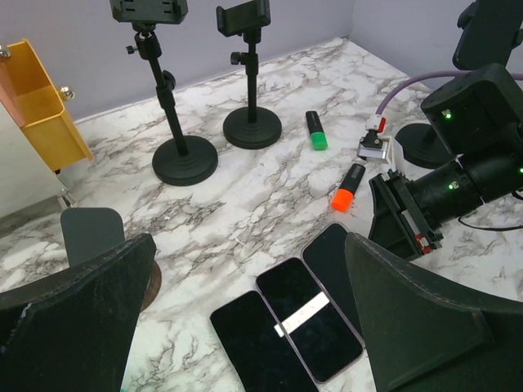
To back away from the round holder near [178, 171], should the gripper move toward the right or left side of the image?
right
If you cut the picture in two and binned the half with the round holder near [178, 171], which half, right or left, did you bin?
left
